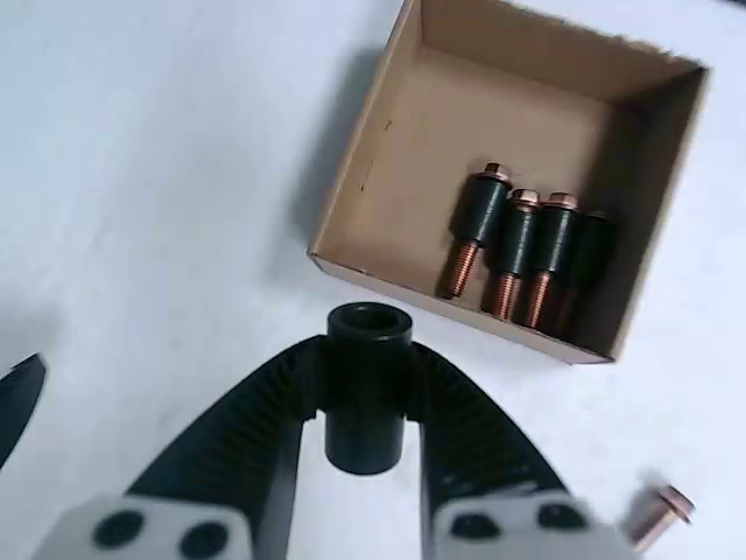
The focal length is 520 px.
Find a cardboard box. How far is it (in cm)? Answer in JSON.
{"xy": [467, 105], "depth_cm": 30.5}
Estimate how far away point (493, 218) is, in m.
0.279
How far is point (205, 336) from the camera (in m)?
0.296
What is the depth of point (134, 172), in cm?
31.2
